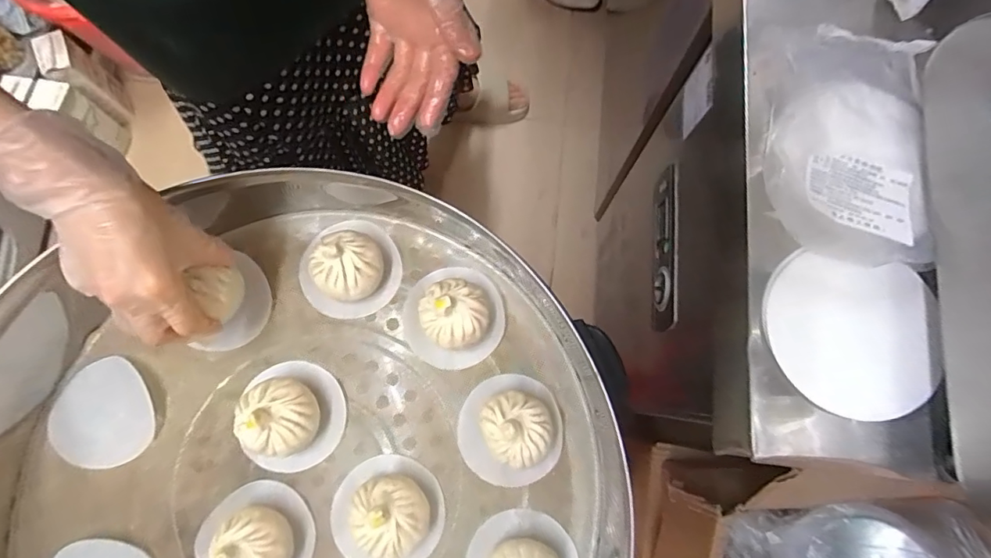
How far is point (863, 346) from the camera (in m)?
0.27
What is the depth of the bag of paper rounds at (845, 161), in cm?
28.1
